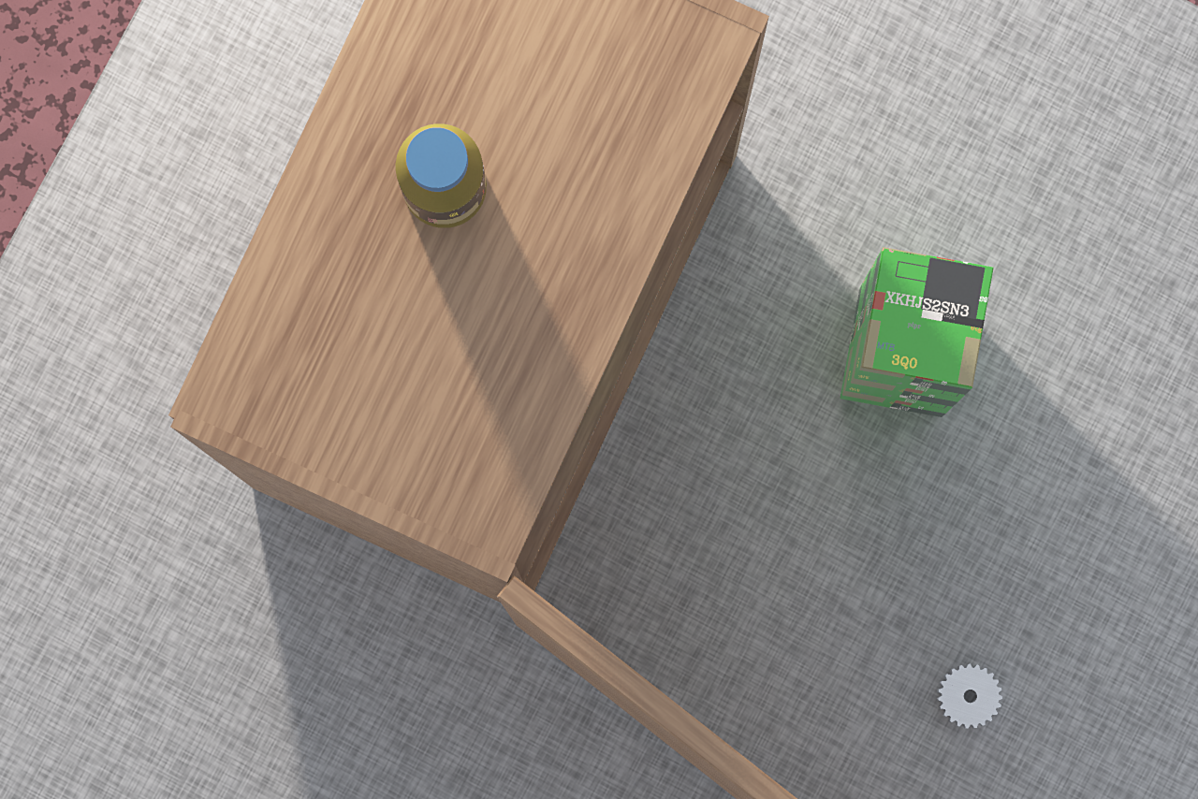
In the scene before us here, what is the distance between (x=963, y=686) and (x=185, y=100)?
0.621 m

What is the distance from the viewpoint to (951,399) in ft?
7.560

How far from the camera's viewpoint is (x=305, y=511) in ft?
7.820

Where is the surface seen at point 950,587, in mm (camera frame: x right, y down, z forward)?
(223, 119, 2413)

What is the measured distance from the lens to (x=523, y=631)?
7.887ft

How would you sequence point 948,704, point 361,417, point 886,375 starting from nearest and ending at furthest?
point 361,417, point 886,375, point 948,704

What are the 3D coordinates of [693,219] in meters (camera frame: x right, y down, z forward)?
(0.060, -0.115, 2.425)

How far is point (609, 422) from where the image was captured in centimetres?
241.3

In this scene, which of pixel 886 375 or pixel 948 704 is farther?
pixel 948 704

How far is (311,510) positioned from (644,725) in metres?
0.252

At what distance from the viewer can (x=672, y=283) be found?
242.1 centimetres

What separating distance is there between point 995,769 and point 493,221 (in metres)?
0.626

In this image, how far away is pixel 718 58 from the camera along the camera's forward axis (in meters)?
1.971

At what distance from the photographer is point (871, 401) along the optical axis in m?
2.406

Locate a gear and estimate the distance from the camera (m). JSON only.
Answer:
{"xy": [956, 699], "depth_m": 2.394}

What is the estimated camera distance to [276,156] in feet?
7.999

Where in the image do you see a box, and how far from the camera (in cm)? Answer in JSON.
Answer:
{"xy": [916, 332], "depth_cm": 222.6}

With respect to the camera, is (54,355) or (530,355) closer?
(530,355)

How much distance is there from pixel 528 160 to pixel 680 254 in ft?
1.529
